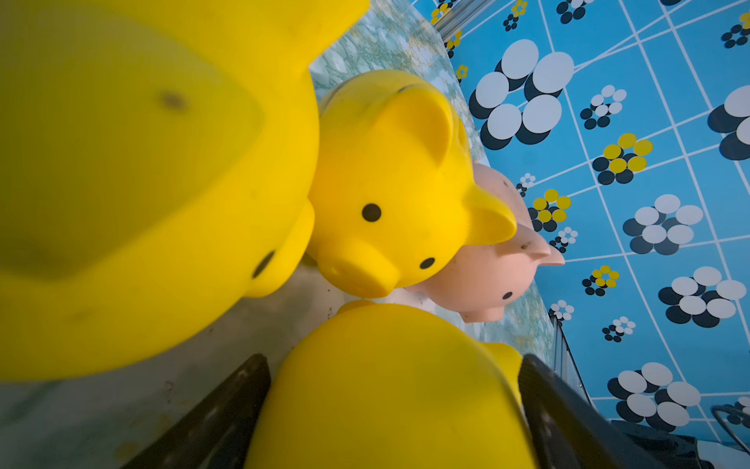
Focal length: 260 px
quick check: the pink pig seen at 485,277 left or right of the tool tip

right

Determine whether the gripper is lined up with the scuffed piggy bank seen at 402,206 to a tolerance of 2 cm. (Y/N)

N

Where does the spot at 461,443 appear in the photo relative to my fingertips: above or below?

below

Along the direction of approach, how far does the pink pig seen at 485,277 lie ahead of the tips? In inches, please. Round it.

approx. 3 in

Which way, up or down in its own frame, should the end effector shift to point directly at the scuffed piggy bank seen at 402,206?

up

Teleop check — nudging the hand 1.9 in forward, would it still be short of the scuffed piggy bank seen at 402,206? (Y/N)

N

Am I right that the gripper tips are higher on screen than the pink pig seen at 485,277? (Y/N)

N

